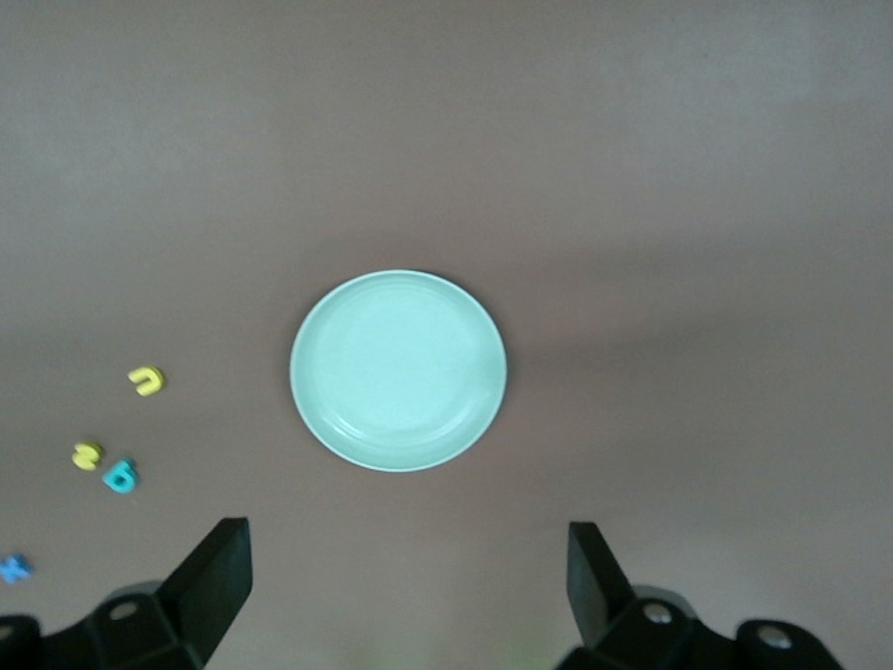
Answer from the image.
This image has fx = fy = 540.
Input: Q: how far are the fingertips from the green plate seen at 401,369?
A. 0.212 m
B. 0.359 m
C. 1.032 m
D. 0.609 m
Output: B. 0.359 m
